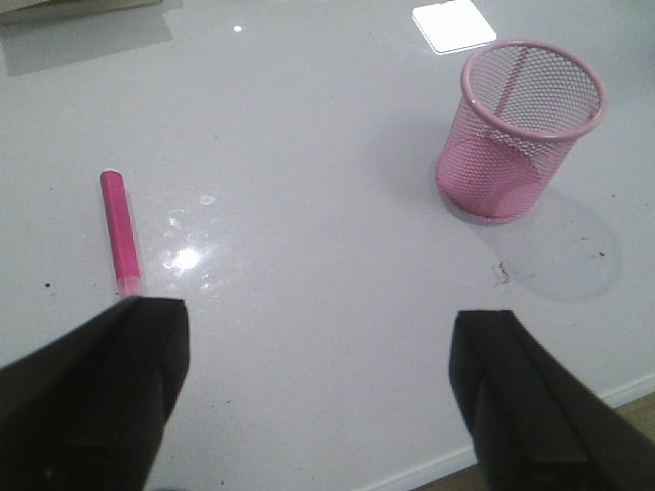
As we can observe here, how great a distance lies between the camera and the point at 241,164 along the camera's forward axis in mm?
405

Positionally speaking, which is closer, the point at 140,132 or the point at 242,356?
the point at 242,356

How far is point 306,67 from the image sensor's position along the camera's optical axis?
0.469 metres

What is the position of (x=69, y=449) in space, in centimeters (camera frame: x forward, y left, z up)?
(7.1, 3.7, -3.2)

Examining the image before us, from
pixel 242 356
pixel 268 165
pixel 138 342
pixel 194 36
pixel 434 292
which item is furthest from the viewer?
pixel 194 36

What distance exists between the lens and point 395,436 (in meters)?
0.297

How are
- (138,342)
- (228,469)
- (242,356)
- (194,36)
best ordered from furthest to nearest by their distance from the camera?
(194,36) → (242,356) → (228,469) → (138,342)

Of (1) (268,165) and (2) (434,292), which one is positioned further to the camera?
(1) (268,165)

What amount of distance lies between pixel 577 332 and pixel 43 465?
33.5 centimetres

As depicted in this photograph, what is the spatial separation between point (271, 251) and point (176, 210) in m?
0.081

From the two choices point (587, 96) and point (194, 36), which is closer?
point (587, 96)

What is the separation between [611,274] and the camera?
0.357 metres

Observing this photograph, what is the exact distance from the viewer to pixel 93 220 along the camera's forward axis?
1.223 feet

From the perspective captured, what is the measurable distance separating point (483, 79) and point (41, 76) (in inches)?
15.03

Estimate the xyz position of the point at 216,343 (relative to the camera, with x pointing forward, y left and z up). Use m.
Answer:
(0.324, 0.072, -0.078)

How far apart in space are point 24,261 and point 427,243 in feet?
0.936

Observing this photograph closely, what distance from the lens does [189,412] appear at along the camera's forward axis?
0.301 meters

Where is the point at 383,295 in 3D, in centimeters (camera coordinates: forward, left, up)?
(34.5, -3.8, -5.0)

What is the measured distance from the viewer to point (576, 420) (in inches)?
2.99

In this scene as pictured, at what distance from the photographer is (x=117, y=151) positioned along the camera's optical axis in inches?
16.09

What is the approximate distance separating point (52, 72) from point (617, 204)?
0.493m

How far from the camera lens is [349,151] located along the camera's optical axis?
1.360 ft

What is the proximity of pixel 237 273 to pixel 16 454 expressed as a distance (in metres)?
0.286
